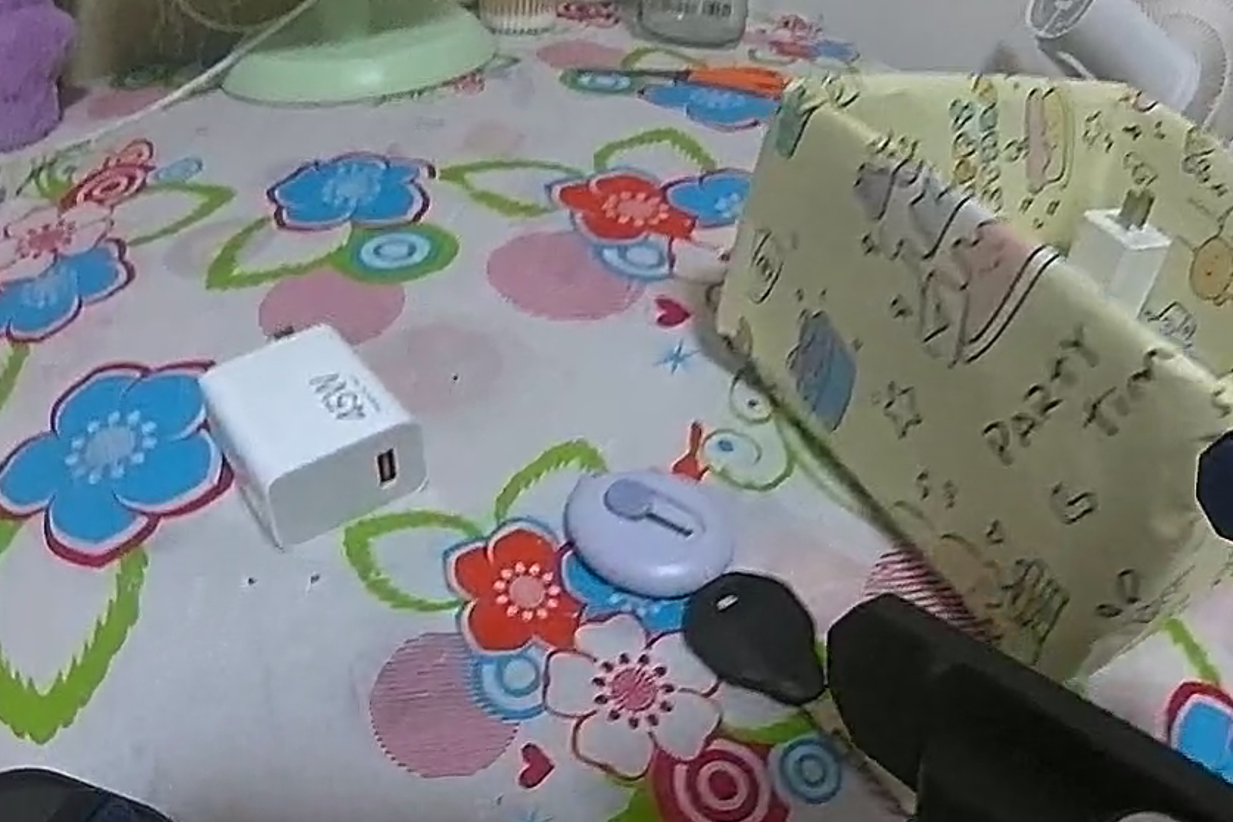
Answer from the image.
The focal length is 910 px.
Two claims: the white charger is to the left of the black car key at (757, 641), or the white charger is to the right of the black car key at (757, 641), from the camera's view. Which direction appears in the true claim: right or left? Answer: Left
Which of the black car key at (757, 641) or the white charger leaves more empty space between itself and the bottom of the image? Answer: The white charger
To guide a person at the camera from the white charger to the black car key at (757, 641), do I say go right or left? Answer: Right
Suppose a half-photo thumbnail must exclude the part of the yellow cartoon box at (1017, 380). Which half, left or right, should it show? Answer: Left
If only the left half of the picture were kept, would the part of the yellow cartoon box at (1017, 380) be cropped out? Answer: Yes
